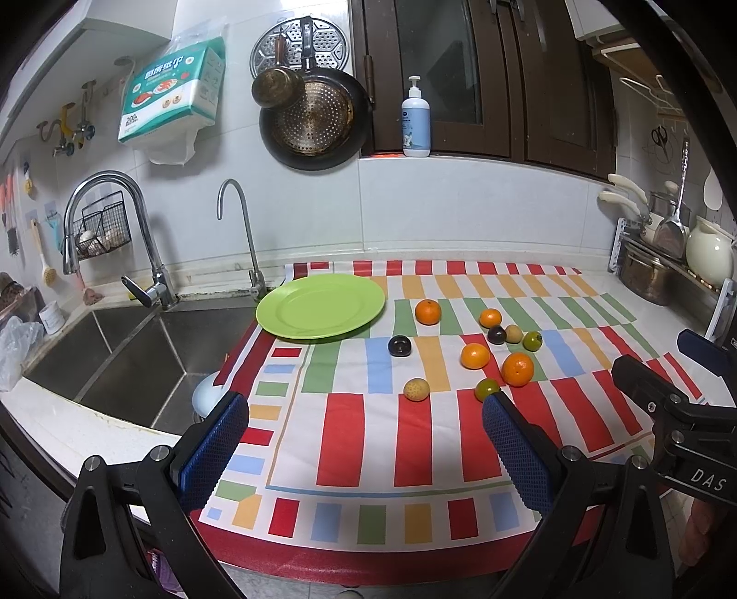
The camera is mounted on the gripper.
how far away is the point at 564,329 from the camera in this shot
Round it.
39cm.
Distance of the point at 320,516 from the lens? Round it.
19cm.
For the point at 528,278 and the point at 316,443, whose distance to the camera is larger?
The point at 528,278.
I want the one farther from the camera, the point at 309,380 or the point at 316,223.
The point at 316,223.
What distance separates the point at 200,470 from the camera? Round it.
6cm.
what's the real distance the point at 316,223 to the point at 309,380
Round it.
38cm.
